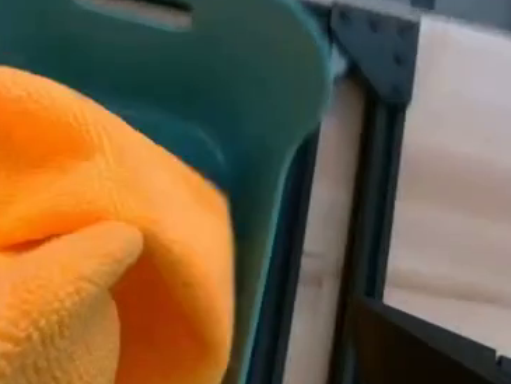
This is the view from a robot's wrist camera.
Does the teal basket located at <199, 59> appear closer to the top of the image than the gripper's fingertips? Yes
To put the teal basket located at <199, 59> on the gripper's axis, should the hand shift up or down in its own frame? Up
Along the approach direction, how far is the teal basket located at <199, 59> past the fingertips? 15.5 cm
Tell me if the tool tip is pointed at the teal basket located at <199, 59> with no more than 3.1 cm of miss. No
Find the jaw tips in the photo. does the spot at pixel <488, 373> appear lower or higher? Lower
